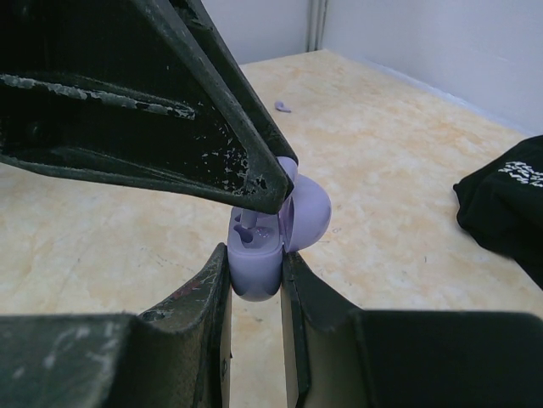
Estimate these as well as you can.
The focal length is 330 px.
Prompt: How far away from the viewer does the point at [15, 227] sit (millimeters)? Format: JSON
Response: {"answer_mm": 349}

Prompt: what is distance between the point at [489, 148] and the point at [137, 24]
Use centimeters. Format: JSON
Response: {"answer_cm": 53.7}

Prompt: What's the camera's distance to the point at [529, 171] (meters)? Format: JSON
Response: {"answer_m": 0.337}

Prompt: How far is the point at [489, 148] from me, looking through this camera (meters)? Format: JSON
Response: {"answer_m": 0.484}

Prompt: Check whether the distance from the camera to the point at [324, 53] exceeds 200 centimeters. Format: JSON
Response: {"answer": false}

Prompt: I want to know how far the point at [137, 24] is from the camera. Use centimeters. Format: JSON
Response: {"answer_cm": 8.1}

